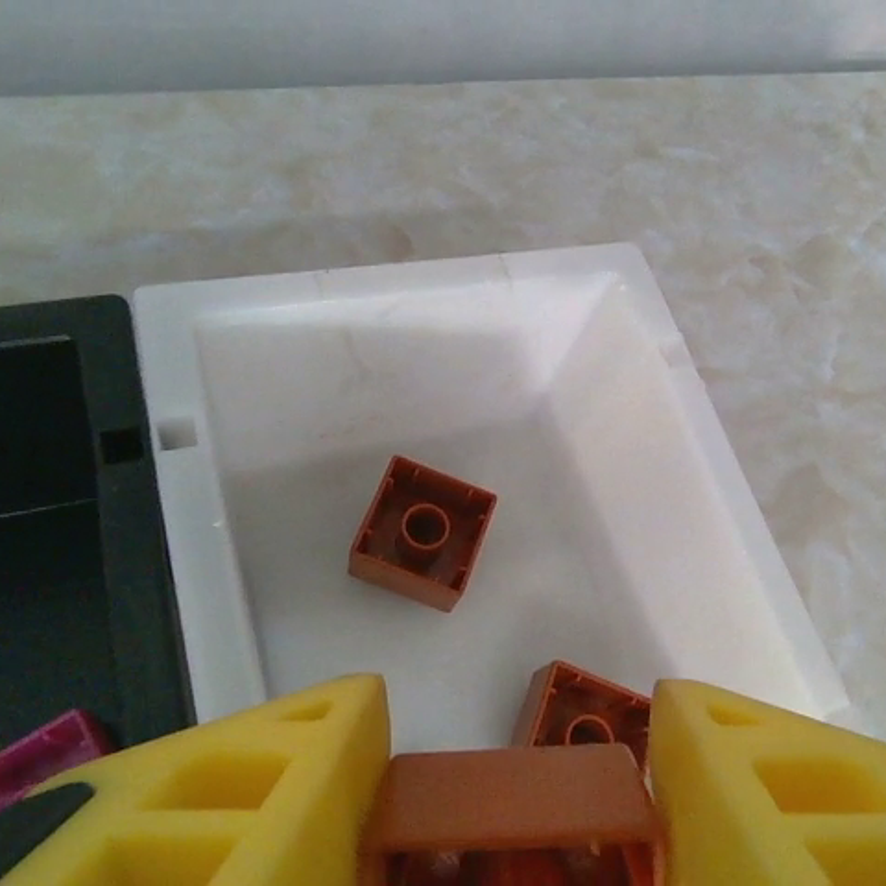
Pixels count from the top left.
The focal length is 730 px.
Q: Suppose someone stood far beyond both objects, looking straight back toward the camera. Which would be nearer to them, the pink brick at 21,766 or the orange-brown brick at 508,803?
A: the pink brick
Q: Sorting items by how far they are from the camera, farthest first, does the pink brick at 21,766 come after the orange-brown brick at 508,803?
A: no
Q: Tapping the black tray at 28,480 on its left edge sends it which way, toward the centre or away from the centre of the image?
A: toward the centre
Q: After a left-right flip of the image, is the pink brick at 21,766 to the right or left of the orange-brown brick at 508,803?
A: right
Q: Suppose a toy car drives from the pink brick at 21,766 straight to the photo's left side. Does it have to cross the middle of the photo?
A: no
